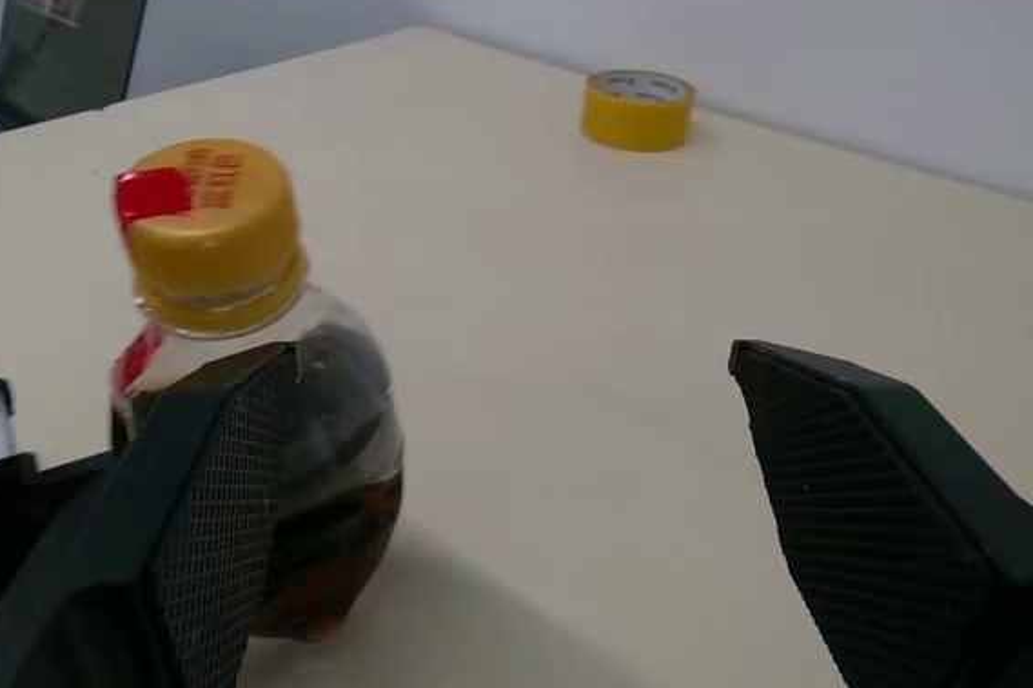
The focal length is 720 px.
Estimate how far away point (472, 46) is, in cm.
76.1
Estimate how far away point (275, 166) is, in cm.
13.0
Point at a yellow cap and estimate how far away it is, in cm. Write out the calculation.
Location: (220, 267)
Edges: (130, 254), (295, 218)
Size in pixels = √((295 - 130)² + (254 - 218)²) = 169 px
Physical size ≈ 2.8 cm
Depth = focal length × physical size / size in pixels = 720 × 2.8 / 169 = 11.9 cm
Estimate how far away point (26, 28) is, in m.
0.886
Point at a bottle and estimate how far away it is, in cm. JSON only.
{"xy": [207, 218], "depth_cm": 11.7}
